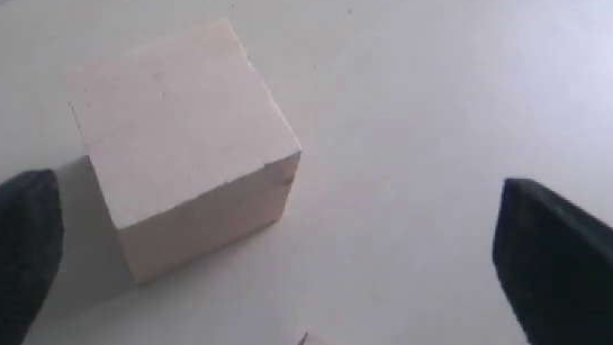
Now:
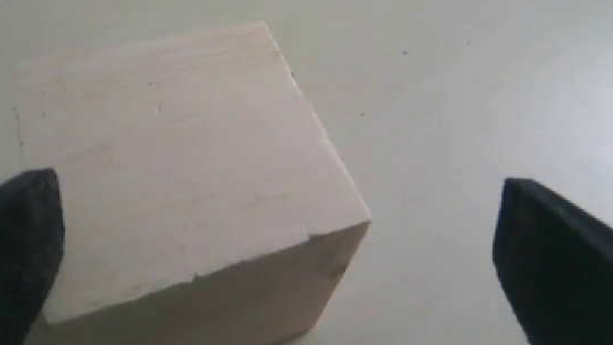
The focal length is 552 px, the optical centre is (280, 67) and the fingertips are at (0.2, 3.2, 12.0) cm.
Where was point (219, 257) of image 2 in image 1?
[211, 182]
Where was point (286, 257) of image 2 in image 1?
[252, 178]
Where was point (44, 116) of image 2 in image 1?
[89, 106]
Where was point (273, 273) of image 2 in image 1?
[246, 187]
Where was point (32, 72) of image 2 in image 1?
[75, 75]
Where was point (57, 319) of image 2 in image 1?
[123, 226]
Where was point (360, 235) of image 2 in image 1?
[297, 159]
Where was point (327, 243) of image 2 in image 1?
[277, 167]
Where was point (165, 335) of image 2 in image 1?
[185, 230]
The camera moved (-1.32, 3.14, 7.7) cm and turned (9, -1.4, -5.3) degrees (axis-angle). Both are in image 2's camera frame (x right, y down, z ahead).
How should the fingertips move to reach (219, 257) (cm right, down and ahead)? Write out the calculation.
Same point in image 1: (211, 182)
Lens distortion: small, but the shift is too small to rely on once the turn is undone
Depth by eye ≈ 12.5 cm
Right of the camera = (x - centre x) × depth / focal length = (219 - 280) × 12.5 / 552 = -1.4 cm
Down from the camera = (y - centre y) × depth / focal length = (257 - 67) × 12.5 / 552 = 4.3 cm
From the fingertips = (right, down, depth) - fingertips = (-1.4, 4.3, 12.5) - (0.2, 3.2, 12.0) = (-1.6, 1.1, 0.5) cm
Between the fingers? maybe
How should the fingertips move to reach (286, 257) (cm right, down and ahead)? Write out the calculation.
Same point in image 1: (252, 178)
Lens distortion: small
With the camera's turn undone = (252, 178) rotated by (-9, 1.4, 5.3) degrees = (250, 269)
Shift in x = 250 - 286 = -36 px
Pixels from centre = 250 - 280 = -30 px
Depth = (focal length × move right - pixels from centre × move ahead) / shift = (552 × (-1.32) - (-30) × 7.7) / (-36) = (-728.64 - (-231)) / (-36) = -497.64 / (-36) = 13.8 cm
Right of the camera = (x - centre x) × depth / focal length = (286 - 280) × 13.8 / 552 = 0.2 cm
Down from the camera = (y - centre y) × depth / focal length = (257 - 67) × 13.8 / 552 = 4.8 cm
From the fingertips = (right, down, depth) - fingertips = (0.2, 4.8, 13.8) - (0.2, 3.2, 12.0) = (0.0, 1.6, 1.8) cm
Between the fingers? no
